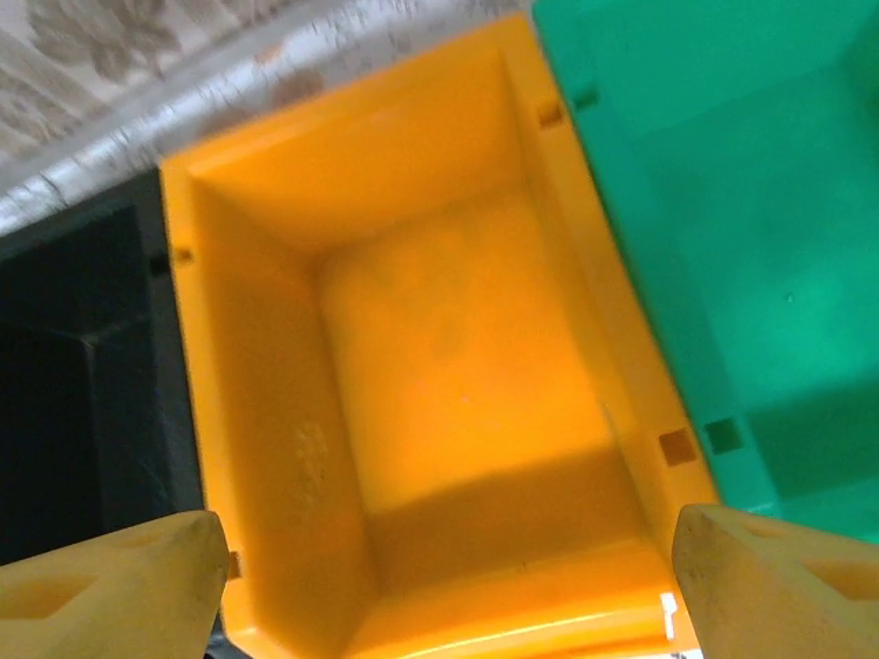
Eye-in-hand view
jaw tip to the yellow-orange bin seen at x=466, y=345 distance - 4.8 inches.
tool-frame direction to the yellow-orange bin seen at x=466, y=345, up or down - Down.
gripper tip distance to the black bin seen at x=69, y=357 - 9.1 inches.
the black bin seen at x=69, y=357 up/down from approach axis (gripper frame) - Down by 1.7 inches.
